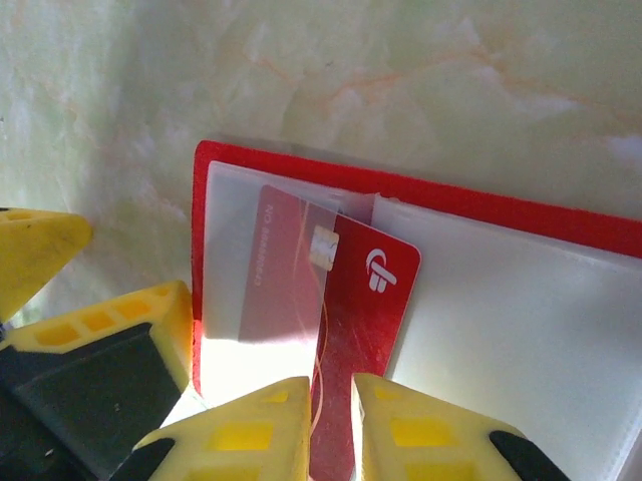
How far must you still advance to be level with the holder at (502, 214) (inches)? About 0.4 in, forward only.
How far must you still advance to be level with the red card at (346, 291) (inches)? About 0.9 in, forward only.
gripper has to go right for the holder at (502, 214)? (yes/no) yes
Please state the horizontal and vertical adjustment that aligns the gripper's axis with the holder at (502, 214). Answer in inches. You'd move 1.5 in right and 1.6 in up.
